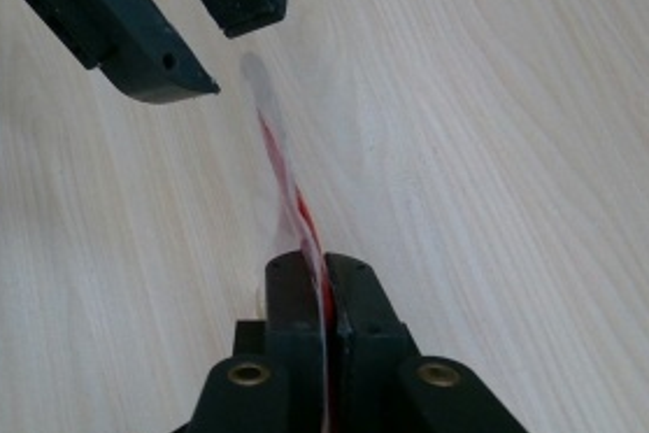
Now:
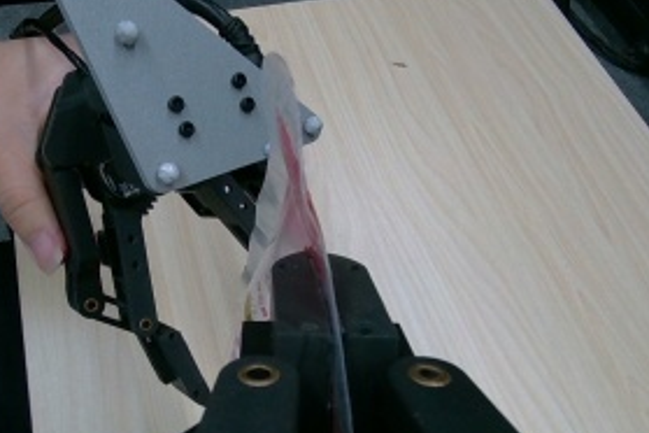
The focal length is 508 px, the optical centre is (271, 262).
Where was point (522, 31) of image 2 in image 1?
out of view
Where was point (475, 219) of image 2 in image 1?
[564, 116]
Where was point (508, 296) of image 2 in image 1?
[608, 227]
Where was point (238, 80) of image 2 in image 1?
out of view
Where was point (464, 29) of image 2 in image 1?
out of view
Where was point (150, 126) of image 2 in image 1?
out of view
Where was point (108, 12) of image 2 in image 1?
out of view
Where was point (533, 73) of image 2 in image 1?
out of view
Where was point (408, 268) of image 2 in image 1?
[468, 192]
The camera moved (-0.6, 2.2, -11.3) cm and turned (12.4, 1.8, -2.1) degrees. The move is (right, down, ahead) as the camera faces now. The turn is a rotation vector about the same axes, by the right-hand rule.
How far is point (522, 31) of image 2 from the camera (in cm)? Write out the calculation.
Same point in image 1: out of view, so can't triangulate
Depth by eye ≈ 53.8 cm
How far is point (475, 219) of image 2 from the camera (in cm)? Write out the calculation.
Same point in image 1: (564, 116)
Lens distortion: small
Without the rotation = (564, 116) rotated by (-12.4, -1.8, 2.1) degrees = (536, 241)
Shift in x = 536 − 475 = 61 px
Pixels from centre = 536 − 271 = 265 px
Depth = (focal length × move right − pixels from centre × move ahead) / shift = (508 × (-0.6) − 265 × (-11.3)) / 61 = (-304.8 − (-2994.5)) / 61 = 2689.7 / 61 = 44.1 cm
